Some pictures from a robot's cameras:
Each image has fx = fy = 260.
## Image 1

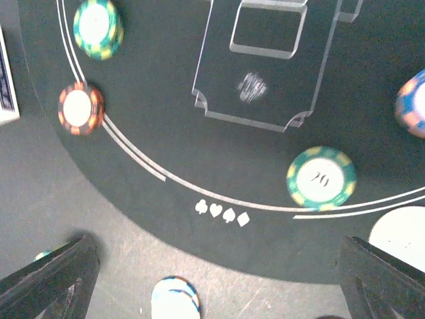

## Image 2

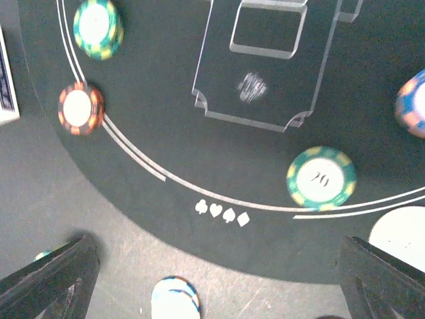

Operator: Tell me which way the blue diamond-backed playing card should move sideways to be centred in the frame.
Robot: right
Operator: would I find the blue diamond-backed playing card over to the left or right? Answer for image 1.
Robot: left
